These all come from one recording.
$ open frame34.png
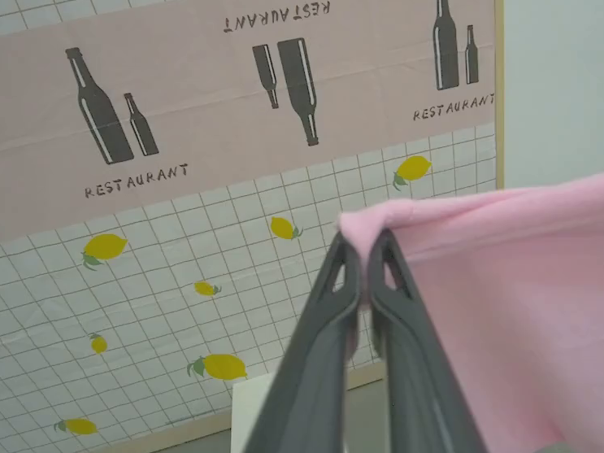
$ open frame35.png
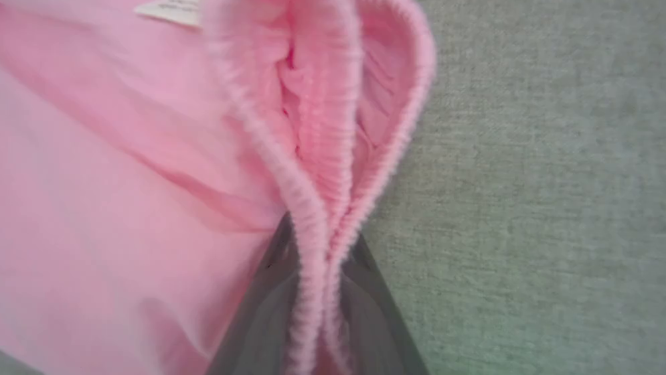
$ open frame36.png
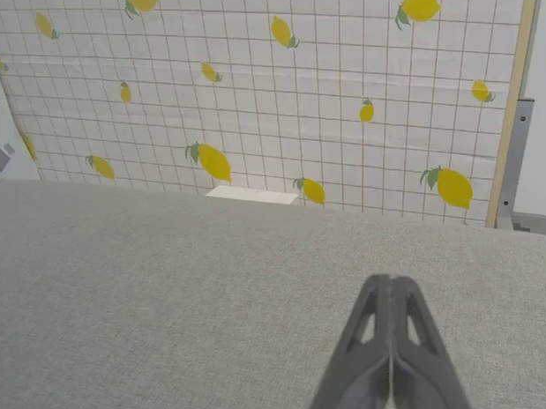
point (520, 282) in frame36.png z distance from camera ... 34.1 cm
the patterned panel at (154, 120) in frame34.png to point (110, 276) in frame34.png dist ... 30.6 cm
